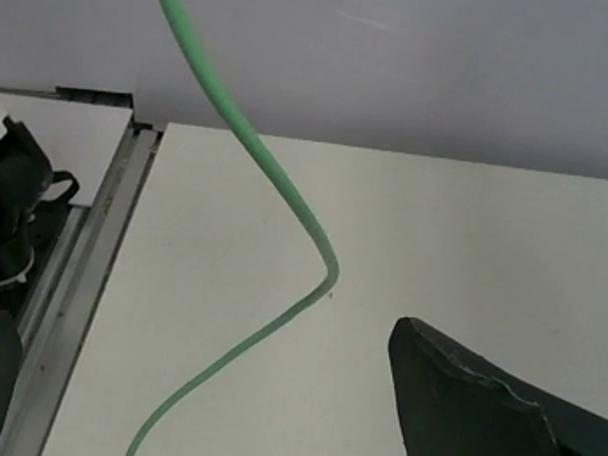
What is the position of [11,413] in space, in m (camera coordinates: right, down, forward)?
(-0.230, 0.145, 0.513)

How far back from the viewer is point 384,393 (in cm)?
57.1

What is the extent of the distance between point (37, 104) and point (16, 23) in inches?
3.79

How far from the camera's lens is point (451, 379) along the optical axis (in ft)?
0.381

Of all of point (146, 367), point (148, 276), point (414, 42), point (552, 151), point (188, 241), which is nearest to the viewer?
point (146, 367)

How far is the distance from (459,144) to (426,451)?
2.539ft

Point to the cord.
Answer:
[265, 156]

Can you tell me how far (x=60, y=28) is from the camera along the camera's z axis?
793 millimetres

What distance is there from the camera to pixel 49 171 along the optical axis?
0.558m

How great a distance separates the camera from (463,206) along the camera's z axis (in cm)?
77.7

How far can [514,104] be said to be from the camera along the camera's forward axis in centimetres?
83.0

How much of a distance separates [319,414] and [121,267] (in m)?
0.236

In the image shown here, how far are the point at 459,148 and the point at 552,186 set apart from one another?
0.117 m

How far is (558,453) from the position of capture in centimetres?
8.2

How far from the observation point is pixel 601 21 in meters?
0.762

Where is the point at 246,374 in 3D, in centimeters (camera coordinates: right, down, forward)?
(-4.9, 12.2, 56.6)

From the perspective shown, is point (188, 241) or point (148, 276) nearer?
point (148, 276)

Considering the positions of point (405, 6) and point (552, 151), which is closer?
point (405, 6)
